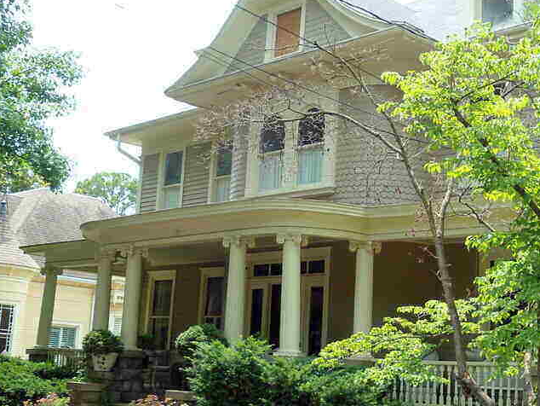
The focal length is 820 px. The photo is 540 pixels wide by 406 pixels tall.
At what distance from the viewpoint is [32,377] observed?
16.9 m

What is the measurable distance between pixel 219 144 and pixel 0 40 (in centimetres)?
612

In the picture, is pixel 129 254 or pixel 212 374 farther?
pixel 129 254

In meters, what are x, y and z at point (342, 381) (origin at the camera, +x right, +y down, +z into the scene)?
(0.99, 2.42, 11.12)

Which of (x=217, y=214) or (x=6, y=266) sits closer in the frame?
(x=217, y=214)

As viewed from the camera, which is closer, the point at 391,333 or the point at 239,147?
the point at 391,333

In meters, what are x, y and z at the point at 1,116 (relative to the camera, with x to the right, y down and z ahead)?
(-4.82, -1.56, 15.03)

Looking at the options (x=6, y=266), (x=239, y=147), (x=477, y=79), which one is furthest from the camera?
(x=6, y=266)

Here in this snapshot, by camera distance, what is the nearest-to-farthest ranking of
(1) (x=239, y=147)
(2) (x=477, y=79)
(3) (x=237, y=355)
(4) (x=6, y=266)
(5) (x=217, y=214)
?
(2) (x=477, y=79) < (3) (x=237, y=355) < (5) (x=217, y=214) < (1) (x=239, y=147) < (4) (x=6, y=266)

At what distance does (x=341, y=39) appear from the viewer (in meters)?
16.4

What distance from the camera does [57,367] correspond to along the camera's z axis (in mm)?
18060

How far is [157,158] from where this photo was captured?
21.2 meters

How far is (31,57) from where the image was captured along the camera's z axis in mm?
19745

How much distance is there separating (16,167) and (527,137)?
13330 mm

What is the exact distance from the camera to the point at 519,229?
7.81 meters

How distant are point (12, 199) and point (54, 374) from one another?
17924 millimetres

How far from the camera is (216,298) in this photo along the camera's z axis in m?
19.5

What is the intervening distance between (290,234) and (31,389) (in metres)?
6.43

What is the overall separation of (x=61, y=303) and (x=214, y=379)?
21.4 metres

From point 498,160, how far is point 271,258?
10773mm

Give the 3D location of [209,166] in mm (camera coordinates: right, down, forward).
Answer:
(-1433, -859, 19548)

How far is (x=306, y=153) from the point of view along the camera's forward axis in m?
16.7

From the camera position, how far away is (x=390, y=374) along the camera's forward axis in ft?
28.2
